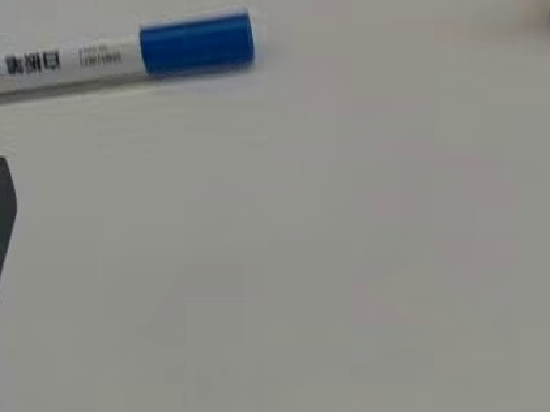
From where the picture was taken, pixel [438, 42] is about 29.2 cm away.
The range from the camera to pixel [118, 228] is 24.7 cm.
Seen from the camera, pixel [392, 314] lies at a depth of 21.4 cm.
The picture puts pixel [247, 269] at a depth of 23.0 cm.
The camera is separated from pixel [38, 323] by 22.5 cm.
